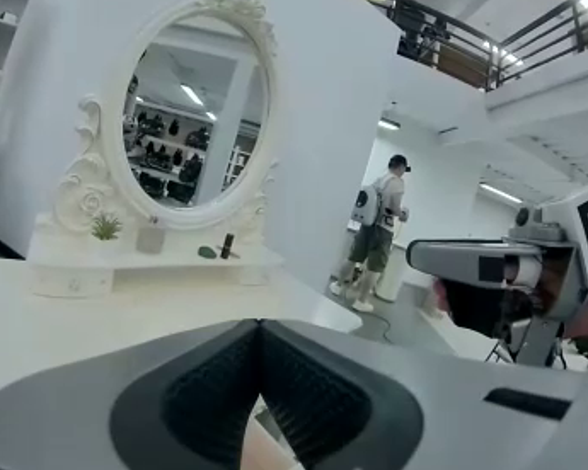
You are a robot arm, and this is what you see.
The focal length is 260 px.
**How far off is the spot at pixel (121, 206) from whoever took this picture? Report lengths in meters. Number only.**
0.536

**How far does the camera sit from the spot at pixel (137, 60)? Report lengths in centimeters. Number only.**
42.8

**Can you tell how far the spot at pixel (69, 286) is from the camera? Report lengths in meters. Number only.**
0.409

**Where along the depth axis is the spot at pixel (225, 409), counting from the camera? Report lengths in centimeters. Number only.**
8.3

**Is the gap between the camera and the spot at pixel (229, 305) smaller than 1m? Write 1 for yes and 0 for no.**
1

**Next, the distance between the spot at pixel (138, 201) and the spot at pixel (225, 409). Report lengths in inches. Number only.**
23.9

